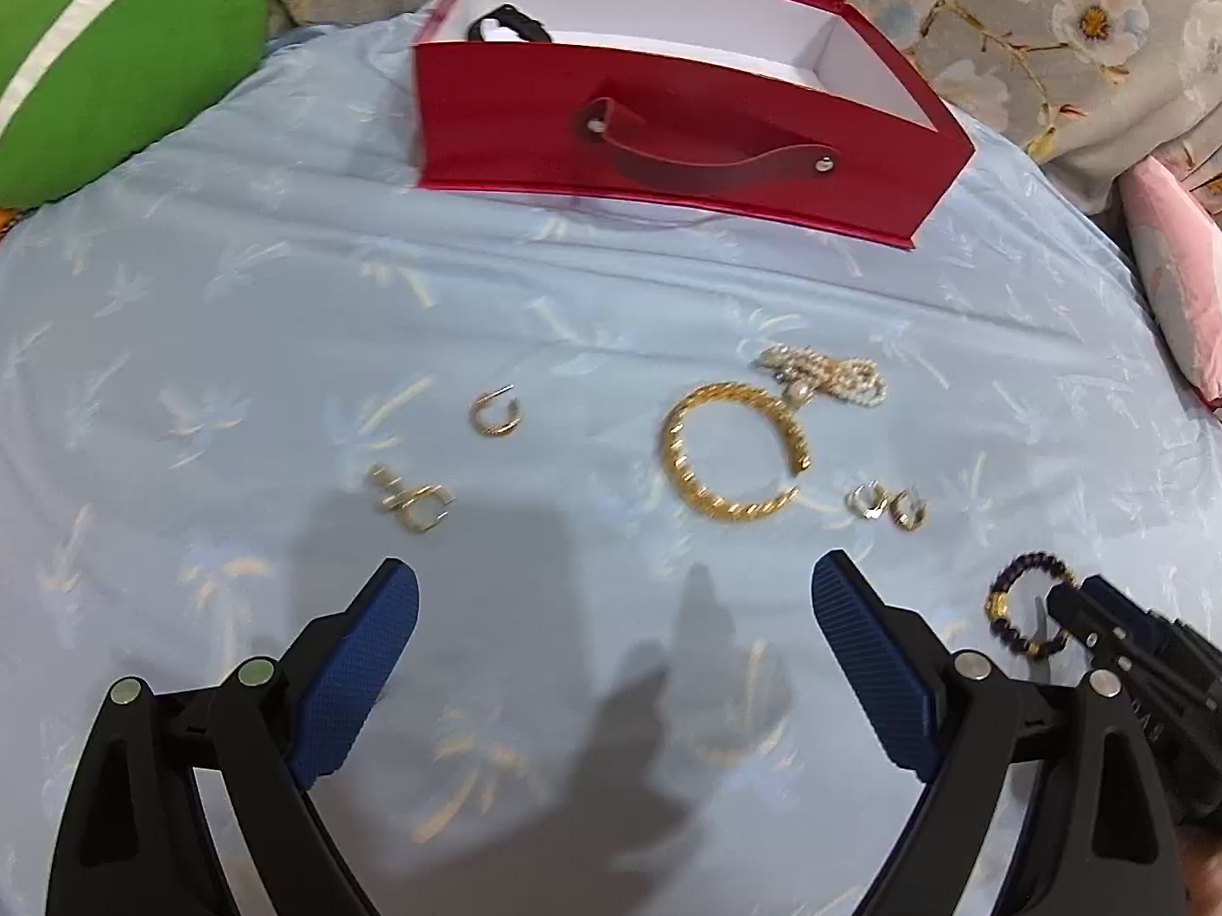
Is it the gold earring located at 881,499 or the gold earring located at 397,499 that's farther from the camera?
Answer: The gold earring located at 881,499
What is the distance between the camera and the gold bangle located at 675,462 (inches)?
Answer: 7.5 in
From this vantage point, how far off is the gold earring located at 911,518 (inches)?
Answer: 7.7 in
